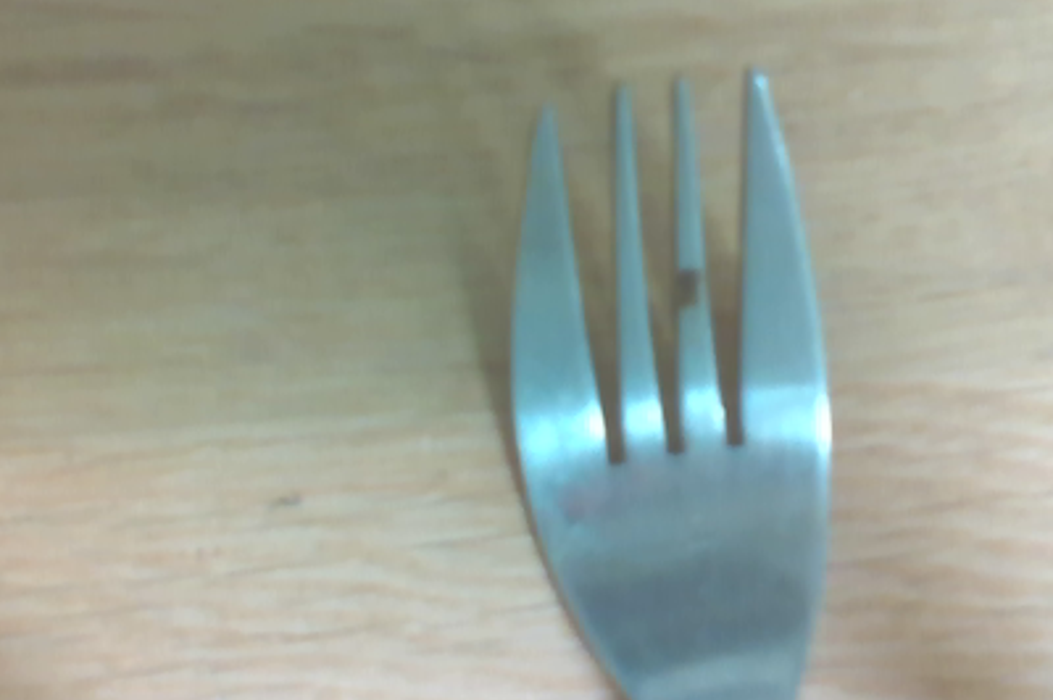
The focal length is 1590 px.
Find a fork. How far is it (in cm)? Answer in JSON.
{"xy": [683, 553], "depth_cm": 14.2}
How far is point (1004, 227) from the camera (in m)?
0.148
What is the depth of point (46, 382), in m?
0.146
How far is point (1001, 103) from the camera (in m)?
0.148
